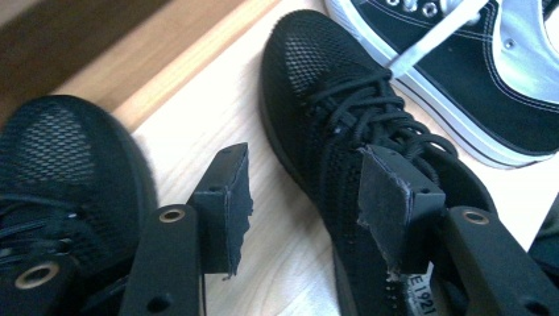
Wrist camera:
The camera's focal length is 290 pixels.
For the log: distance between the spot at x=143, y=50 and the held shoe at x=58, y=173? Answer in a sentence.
Taking depth into account, the spot at x=143, y=50 and the held shoe at x=58, y=173 are 14.0 centimeters apart.
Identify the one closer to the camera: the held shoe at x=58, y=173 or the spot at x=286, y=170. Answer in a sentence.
Of the held shoe at x=58, y=173 and the spot at x=286, y=170, the one in front from the camera's view is the held shoe at x=58, y=173.
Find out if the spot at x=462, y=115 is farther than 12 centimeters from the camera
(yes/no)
yes
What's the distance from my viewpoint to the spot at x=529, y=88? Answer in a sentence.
The spot at x=529, y=88 has a depth from the camera of 20.9 centimeters.
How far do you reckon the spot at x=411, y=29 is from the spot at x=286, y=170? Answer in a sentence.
The spot at x=411, y=29 and the spot at x=286, y=170 are 15.1 centimeters apart.
